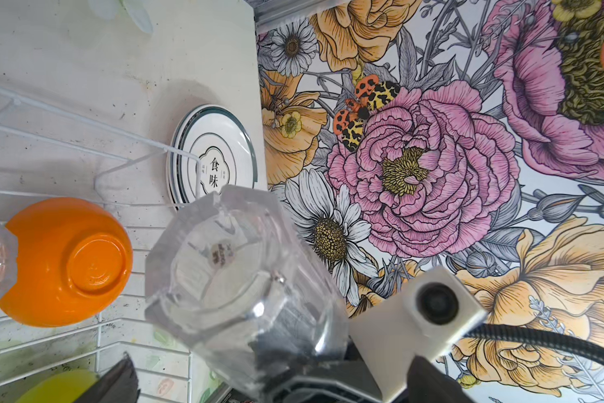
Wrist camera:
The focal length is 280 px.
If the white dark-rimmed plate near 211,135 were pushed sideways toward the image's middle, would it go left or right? right
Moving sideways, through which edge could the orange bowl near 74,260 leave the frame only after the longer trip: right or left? right
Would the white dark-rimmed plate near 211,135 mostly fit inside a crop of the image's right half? no
